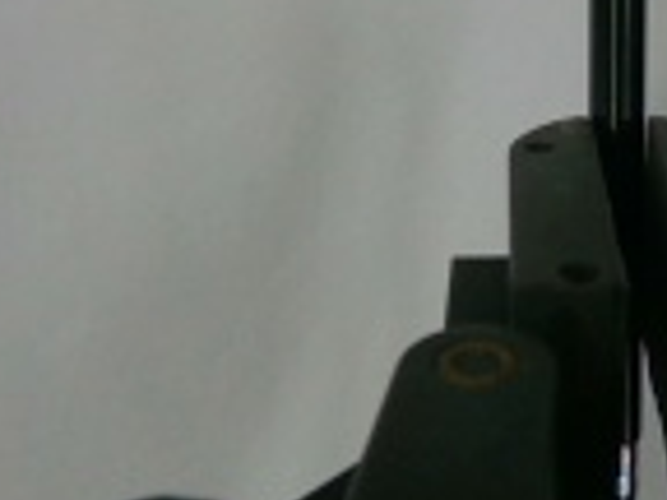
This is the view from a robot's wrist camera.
Along the viewing direction, how far away is pixel 118,326? Roughly is fine. Don't use digits. Answer: Eighteen centimetres.
Guess how far pixel 173,178 is from the lens. Roughly is fine. Don't use digits. Answer: Eighteen centimetres.
From where this photo was taken, how far away is pixel 169,243? Roughly is fine. Don't use digits. Answer: Eighteen centimetres.
From where this photo was taken, how far away is pixel 386,326? Roughly is fine. Don't use digits. Answer: Eighteen centimetres.
How far off is pixel 173,178 from pixel 210,395? Roughly is fine. Don't use digits. Answer: Four centimetres.
I need to know if pixel 233,229 is closer than 38 centimetres to the camera. Write 1 for yes and 0 for no. Answer: 1
Straight-line distance, pixel 386,326 to pixel 233,229? Roughly is fine. Don't use digits. Answer: Three centimetres.
